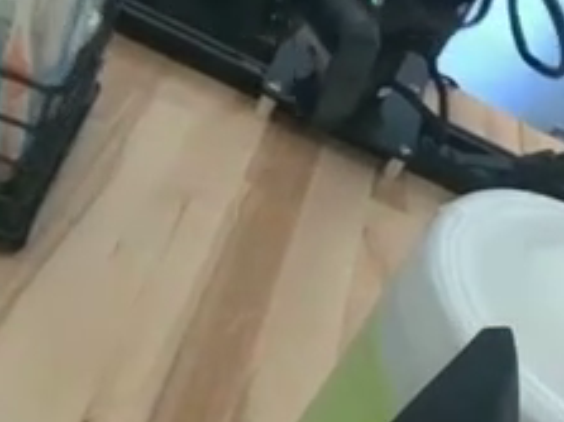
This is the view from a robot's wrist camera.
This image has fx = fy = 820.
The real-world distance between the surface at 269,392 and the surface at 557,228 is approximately 9.2 inches.
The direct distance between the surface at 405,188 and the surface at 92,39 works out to 10.5 inches.
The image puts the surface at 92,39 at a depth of 17.9 inches.
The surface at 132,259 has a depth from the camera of 18.7 inches.
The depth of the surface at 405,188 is 24.8 inches.
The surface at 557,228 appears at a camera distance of 9.4 inches.
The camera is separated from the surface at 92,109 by 22.0 inches.
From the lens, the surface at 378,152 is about 25.0 inches away.
